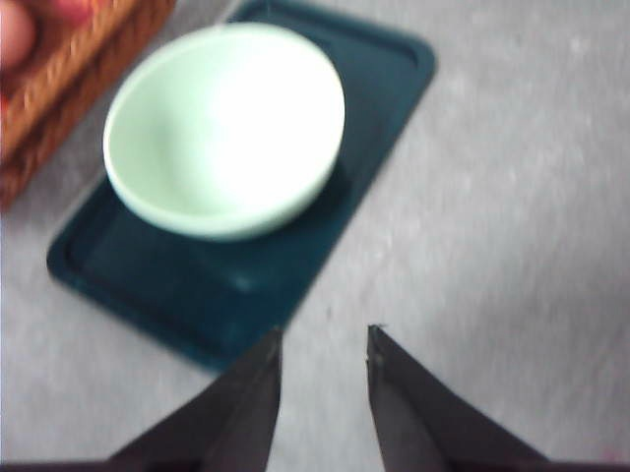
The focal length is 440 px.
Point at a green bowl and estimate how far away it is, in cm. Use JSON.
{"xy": [223, 127], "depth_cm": 29.9}
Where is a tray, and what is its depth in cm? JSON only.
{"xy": [207, 297], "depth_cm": 26.7}
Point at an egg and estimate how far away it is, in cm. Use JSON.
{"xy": [18, 31], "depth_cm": 32.9}
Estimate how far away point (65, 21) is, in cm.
36.5
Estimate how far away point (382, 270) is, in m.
0.266
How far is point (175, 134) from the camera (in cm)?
28.5
